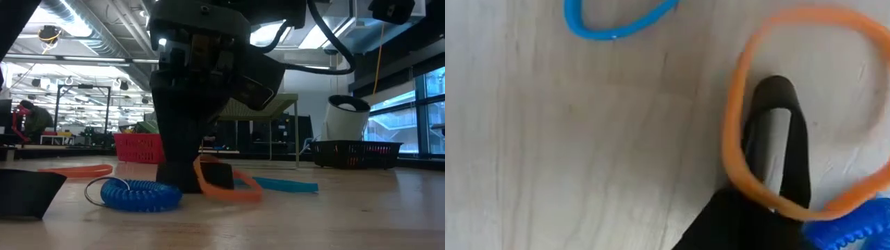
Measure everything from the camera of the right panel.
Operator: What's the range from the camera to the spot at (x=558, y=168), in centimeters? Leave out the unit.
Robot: 8.6
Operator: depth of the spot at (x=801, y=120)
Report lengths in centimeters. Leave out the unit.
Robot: 8.4
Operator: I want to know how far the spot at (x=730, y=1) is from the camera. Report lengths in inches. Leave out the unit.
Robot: 2.9
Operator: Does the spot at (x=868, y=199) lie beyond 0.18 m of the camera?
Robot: No.
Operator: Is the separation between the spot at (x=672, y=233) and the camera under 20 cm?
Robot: Yes.
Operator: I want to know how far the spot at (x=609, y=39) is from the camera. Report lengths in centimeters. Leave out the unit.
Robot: 7.7
